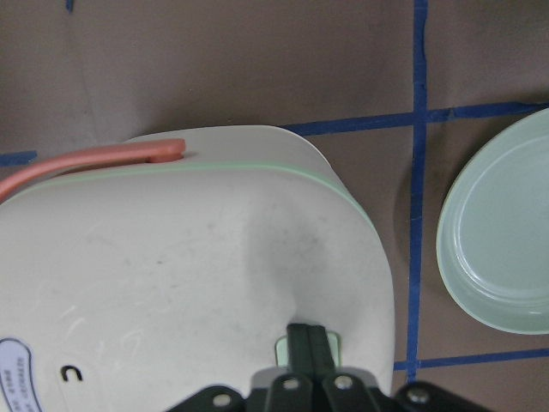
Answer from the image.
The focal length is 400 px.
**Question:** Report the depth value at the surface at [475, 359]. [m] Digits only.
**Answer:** 0.387

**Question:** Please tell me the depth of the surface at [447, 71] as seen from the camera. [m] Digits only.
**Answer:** 0.295

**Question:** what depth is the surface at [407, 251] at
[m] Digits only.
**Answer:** 0.346

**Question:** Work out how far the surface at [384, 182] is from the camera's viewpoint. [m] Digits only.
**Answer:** 0.324

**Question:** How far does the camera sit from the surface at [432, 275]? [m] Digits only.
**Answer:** 0.355

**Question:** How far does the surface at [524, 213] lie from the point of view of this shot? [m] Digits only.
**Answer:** 0.329

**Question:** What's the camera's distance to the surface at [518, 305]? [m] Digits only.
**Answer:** 0.353

